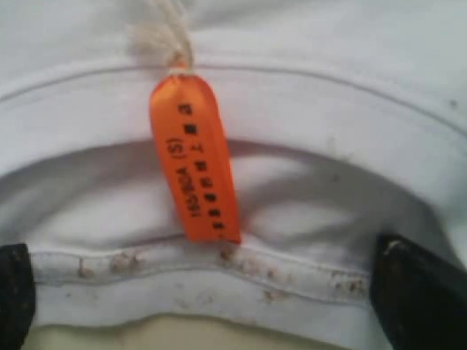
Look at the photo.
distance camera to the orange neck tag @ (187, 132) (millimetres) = 99
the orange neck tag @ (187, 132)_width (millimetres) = 16
